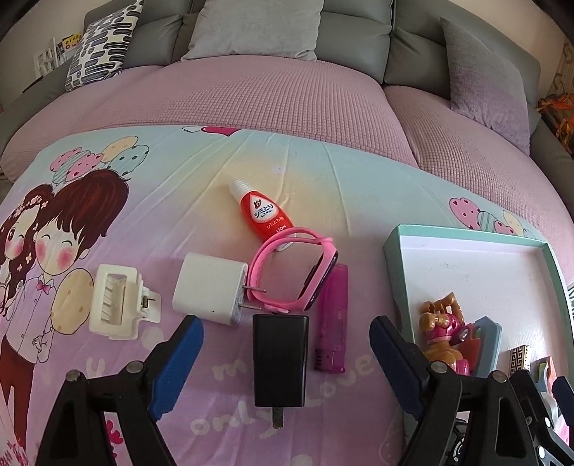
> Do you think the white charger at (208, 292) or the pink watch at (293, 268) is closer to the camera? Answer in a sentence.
The nearer to the camera, of the white charger at (208, 292) and the pink watch at (293, 268), is the white charger.
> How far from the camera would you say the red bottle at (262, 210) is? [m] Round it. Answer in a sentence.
From where the picture was taken, the red bottle at (262, 210) is about 0.19 m away.
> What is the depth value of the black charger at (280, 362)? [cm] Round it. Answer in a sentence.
From the lens, the black charger at (280, 362) is about 11 cm away.
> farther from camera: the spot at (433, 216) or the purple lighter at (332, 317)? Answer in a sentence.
Of the spot at (433, 216) and the purple lighter at (332, 317), the one farther from the camera is the spot at (433, 216).
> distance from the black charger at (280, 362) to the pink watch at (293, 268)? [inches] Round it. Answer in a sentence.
The Euclidean distance from the black charger at (280, 362) to the pink watch at (293, 268) measures 3 in.
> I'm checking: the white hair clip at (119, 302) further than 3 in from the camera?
yes
